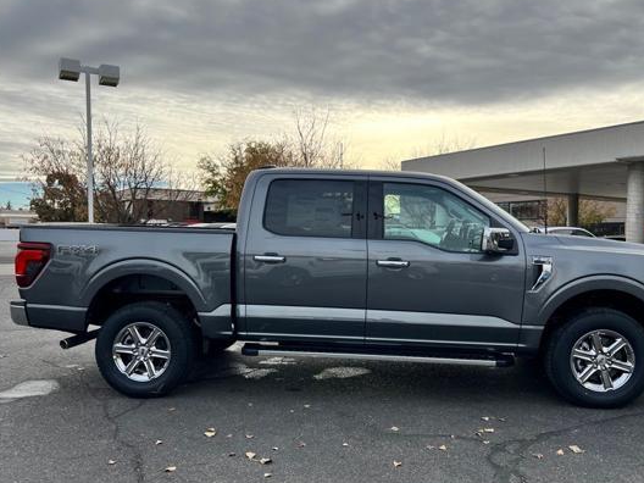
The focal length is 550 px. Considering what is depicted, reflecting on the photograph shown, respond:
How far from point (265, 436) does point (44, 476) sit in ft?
4.89

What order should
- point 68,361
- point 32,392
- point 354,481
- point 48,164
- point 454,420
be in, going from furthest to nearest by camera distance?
point 48,164 → point 68,361 → point 32,392 → point 454,420 → point 354,481

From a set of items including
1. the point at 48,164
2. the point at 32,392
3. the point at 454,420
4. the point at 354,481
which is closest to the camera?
the point at 354,481

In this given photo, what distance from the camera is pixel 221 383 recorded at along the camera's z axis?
18.5 ft

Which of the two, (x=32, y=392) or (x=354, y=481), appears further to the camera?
(x=32, y=392)

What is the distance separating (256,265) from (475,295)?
76.4 inches

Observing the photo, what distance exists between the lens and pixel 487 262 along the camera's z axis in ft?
15.5

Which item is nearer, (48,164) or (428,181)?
(428,181)

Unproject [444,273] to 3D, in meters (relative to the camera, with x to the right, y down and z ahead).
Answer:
(1.07, 0.28, 4.75)

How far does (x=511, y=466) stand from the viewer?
144 inches

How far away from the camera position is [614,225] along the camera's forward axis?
161 feet

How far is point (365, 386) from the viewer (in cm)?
550

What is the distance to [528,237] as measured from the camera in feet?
15.8

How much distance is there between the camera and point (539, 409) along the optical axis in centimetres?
480

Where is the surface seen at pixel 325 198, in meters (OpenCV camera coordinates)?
(0.03, -0.40, 5.09)

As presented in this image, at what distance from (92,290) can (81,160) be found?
20.2 m

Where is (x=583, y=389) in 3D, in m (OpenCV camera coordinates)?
(2.32, 1.31, 4.77)

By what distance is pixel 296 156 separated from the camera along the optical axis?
90.7ft

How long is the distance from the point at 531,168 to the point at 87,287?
19.0 metres

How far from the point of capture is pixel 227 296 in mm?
4979

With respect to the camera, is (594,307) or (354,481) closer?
(354,481)

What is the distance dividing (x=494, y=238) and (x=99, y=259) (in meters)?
3.53

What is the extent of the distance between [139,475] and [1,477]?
863mm
